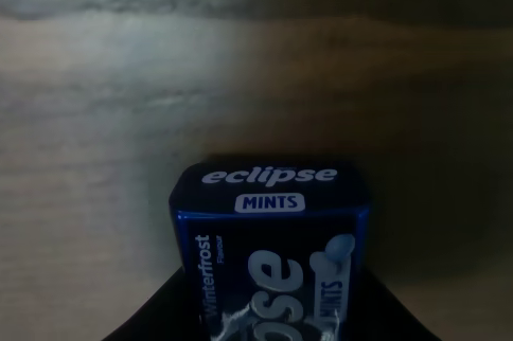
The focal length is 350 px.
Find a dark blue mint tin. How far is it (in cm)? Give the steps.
Pixel: (268, 215)
Edge pixels: (181, 250), (361, 250)
Apparent span = 361 − 181 = 180 px
Actual span ≈ 3.4 cm
Distance = focal length × actual span / apparent span = 350 × 3.4 / 180 = 6.6 cm
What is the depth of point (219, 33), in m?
0.074
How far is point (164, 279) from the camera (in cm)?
10.0
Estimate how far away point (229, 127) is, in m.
0.082
